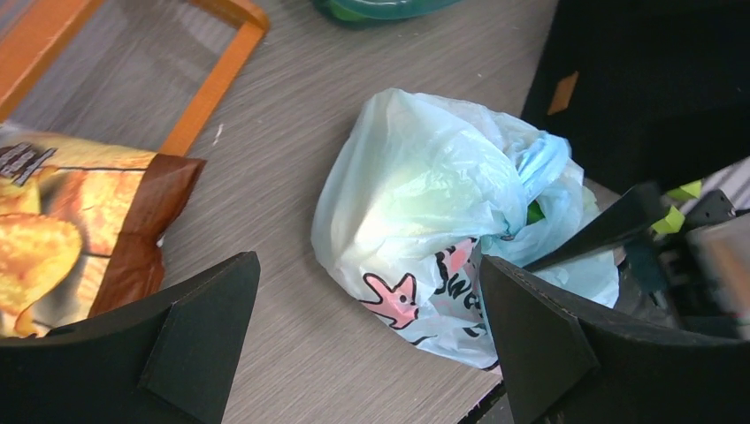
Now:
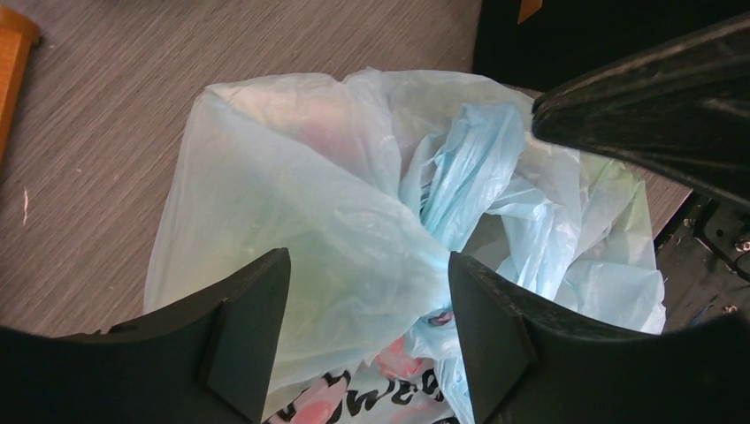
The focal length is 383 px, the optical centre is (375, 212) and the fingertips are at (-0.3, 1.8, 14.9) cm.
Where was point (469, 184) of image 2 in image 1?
[541, 170]
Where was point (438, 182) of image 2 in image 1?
[524, 165]
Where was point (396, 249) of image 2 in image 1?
[507, 186]
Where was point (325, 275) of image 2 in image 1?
[472, 188]
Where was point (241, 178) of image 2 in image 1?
[428, 132]
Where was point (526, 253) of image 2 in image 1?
[556, 215]
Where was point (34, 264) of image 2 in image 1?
[211, 174]
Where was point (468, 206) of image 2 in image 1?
[539, 180]
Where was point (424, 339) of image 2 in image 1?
[497, 245]
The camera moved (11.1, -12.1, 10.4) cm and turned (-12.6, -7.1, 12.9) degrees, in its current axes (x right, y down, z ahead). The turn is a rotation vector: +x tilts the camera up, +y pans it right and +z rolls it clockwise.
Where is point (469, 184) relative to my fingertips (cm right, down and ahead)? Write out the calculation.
Match in image 1: (541, 170)
Lens distortion: small
Corrected for the turn = (541, 170) rotated by (12.6, 7.1, -12.9) degrees = (588, 28)
Disparity in y = 28 - 184 = -156 px
Pixels from centre = 28 - 212 = -184 px
Depth = (focal length × move down - pixels from centre × move ahead) / disparity = (383 × (-12.1) - (-184) × 10.4) / (-156) = (-4634.3 - (-1913.6)) / (-156) = -2720.7 / (-156) = 17.4 cm
Right of the camera = (x - centre x) × depth / focal length = (469 - 375) × 17.4 / 383 = 4.3 cm
Down from the camera = (y - centre y) × depth / focal length = (184 - 212) × 17.4 / 383 = -1.3 cm
From the fingertips = (right, down, depth) - fingertips = (4.3, -1.3, 17.4) - (-0.3, 1.8, 14.9) = (4.6, -3.1, 2.5) cm
Would the fingertips close on that exact spot? no
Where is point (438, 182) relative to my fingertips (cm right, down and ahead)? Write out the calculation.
Match in image 1: (524, 165)
Lens distortion: small
Corrected for the turn = (524, 165) rotated by (12.6, 7.1, -12.9) degrees = (567, 28)
Disparity in y = 28 - 182 = -154 px
Pixels from centre = 28 - 212 = -184 px
Depth = (focal length × move down - pixels from centre × move ahead) / disparity = (383 × (-12.1) - (-184) × 10.4) / (-154) = (-4634.3 - (-1913.6)) / (-154) = -2720.7 / (-154) = 17.7 cm
Right of the camera = (x - centre x) × depth / focal length = (438 - 375) × 17.7 / 383 = 2.9 cm
Down from the camera = (y - centre y) × depth / focal length = (182 - 212) × 17.7 / 383 = -1.4 cm
From the fingertips = (right, down, depth) - fingertips = (2.9, -1.4, 17.7) - (-0.3, 1.8, 14.9) = (3.2, -3.2, 2.8) cm
Would the fingertips close on that exact spot? no
